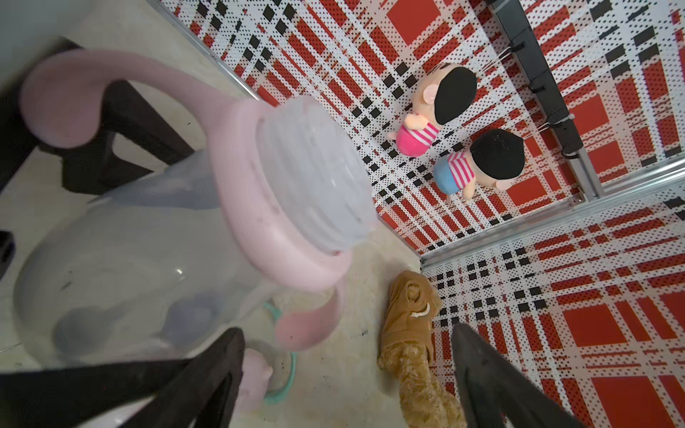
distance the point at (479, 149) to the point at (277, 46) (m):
0.480
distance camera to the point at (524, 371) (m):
0.502
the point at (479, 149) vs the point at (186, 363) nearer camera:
point at (186, 363)
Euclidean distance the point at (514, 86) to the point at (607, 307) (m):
0.441
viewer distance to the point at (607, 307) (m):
0.465
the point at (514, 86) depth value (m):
0.470
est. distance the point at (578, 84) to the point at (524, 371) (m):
0.538
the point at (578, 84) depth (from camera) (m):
0.441
